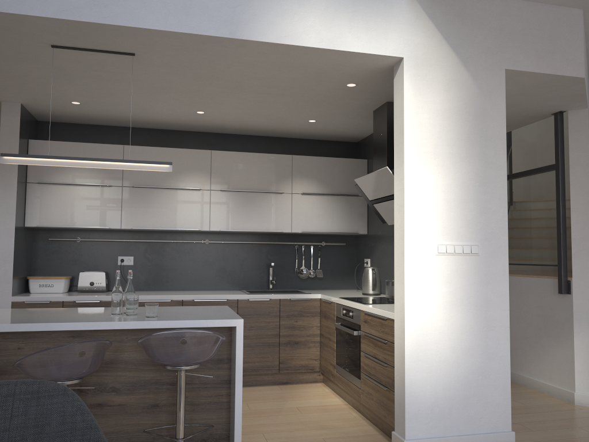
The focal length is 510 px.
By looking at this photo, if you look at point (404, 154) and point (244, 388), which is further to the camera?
point (244, 388)

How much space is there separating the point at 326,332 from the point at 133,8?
10.2 ft

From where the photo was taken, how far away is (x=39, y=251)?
4894 mm

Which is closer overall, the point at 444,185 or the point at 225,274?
the point at 444,185

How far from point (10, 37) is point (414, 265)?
2.82 meters

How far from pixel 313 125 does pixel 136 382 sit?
300 centimetres

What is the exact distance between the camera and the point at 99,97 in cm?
420

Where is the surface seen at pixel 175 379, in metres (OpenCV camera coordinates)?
(-0.70, 0.94, 3.01)

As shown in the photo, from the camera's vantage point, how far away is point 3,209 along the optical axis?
4.30m

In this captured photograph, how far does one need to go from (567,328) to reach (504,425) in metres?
1.52

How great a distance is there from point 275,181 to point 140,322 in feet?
8.66

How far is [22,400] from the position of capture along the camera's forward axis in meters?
1.27

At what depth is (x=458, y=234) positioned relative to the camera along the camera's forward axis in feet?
10.8

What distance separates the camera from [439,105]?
3330mm

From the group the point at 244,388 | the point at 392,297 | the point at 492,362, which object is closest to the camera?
the point at 492,362

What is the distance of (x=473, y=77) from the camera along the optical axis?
3.40 meters

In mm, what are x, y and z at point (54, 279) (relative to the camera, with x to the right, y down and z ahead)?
(-2199, 540, 4671)

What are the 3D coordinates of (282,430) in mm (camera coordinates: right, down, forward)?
(-82, 1460, 3553)

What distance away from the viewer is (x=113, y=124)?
5057mm

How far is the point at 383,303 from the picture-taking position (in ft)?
13.1

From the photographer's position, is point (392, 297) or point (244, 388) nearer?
point (392, 297)

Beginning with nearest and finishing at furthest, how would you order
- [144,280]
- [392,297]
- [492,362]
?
[492,362], [392,297], [144,280]

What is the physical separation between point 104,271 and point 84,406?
3852mm
